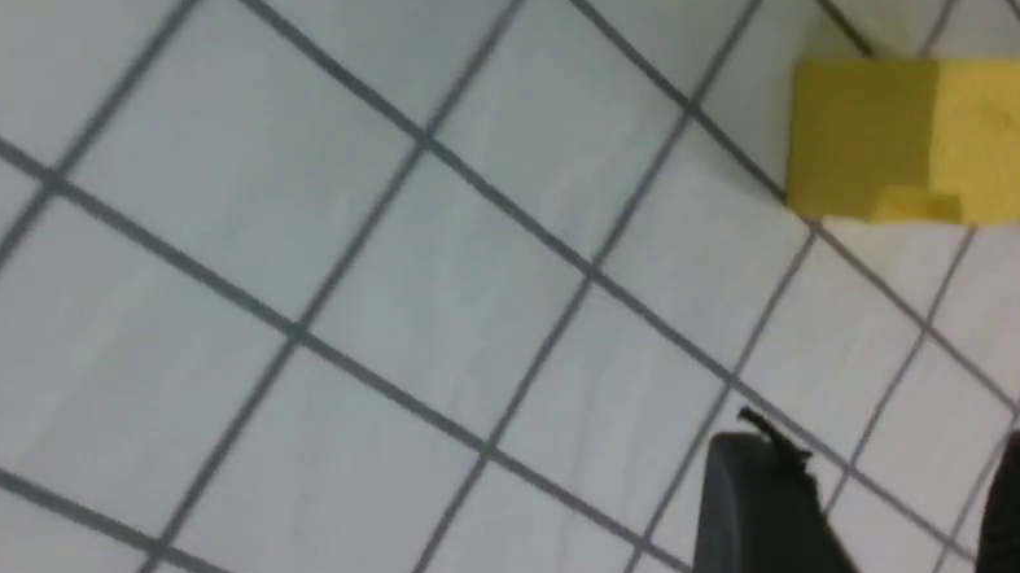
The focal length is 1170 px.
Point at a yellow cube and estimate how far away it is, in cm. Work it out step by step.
Pixel: (915, 131)
Endpoints: (918, 61), (918, 219)
Apparent size = 219 - 61 = 158 px
True size ~ 3.1 cm
Depth = focal length * true size / apparent size = 1170 * 3.1 / 158 = 23.0 cm
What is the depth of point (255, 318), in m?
0.190
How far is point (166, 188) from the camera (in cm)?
18.0
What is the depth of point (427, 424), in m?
0.209
